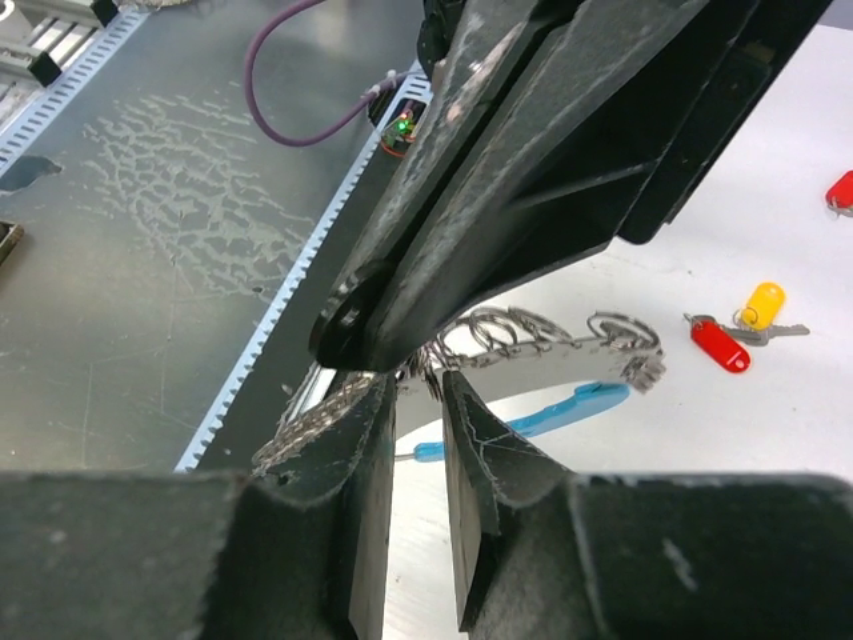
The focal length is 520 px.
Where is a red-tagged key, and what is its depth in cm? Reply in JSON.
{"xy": [707, 332], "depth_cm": 40.2}
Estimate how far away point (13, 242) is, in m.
0.479
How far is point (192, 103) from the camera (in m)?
0.549
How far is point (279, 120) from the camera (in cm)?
53.1
